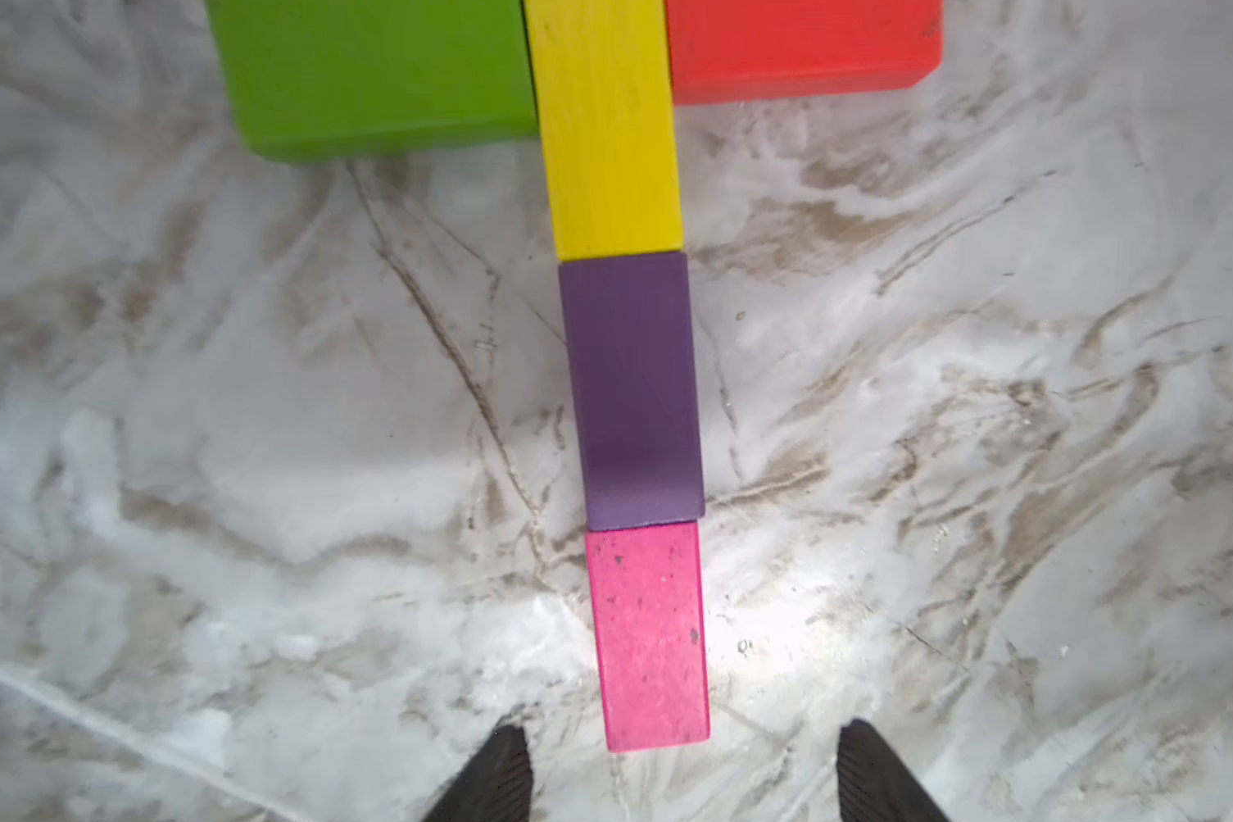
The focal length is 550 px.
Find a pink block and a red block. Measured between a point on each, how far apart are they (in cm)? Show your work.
Pink block: at (651, 636), depth: about 14.5 cm
Red block: at (804, 6), depth: about 11.8 cm
Offset in the image plane: about 13.9 cm
Depth offset = 14.5 - 11.8 = 2.7 cm
Straight-line distance = sqrt(offset in the image plane^2 + depth offset^2) = sqrt(13.9^2 + 2.7^2) = 14.2 cm
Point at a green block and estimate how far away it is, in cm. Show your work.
Position in the image: (373, 54)
Edges: (222, 69), (526, 46)
Span in the image = sqrt((526 - 222)^2 + (69 - 46)^2) = 305 px
True span: about 6.0 cm
Distance = focal length * true span / span in the image = 550 * 6.0 / 305 = 10.8 cm
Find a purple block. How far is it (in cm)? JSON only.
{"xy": [636, 389], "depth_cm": 13.1}
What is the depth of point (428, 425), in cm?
14.2
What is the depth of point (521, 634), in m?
0.16
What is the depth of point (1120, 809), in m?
0.19
